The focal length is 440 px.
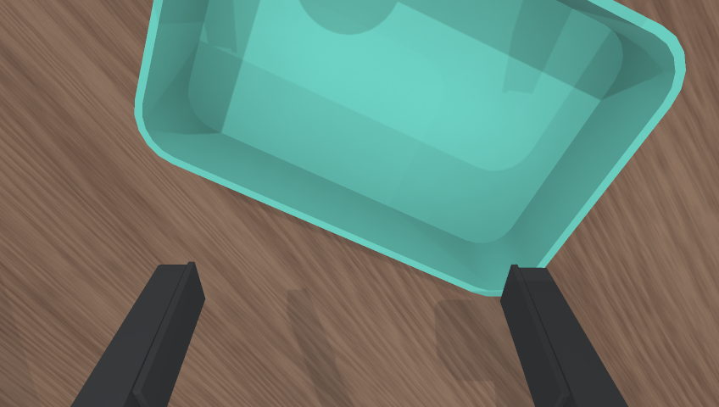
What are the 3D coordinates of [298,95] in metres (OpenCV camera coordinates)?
(-0.020, -0.035, 0.143)

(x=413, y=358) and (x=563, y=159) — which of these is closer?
(x=563, y=159)

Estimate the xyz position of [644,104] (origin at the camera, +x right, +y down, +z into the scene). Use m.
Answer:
(0.073, -0.025, 0.113)

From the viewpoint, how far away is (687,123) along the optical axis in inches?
5.43

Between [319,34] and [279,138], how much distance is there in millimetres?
37

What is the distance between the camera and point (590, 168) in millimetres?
125

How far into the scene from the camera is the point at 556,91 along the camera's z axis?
0.442 feet

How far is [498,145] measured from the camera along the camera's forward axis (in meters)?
0.144

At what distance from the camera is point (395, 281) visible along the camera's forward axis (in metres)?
0.175

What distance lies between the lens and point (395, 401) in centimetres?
20.5

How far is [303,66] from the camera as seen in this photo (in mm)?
139

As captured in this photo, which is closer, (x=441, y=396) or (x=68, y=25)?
(x=68, y=25)

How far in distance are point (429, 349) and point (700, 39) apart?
0.471 feet

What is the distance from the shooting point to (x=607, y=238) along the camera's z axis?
15.8 centimetres

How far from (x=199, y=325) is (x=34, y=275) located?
0.246 ft

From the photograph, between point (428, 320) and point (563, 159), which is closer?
point (563, 159)
